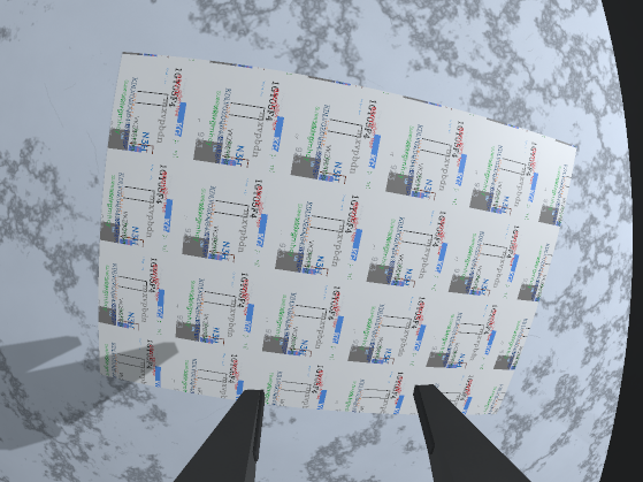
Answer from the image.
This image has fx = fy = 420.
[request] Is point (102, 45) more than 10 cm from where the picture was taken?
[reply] Yes
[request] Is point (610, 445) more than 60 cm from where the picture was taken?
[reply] Yes
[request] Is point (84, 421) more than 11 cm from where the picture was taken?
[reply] Yes
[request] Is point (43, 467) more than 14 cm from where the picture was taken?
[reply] Yes
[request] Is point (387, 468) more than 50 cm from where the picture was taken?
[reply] No
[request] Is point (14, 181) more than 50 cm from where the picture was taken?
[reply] No
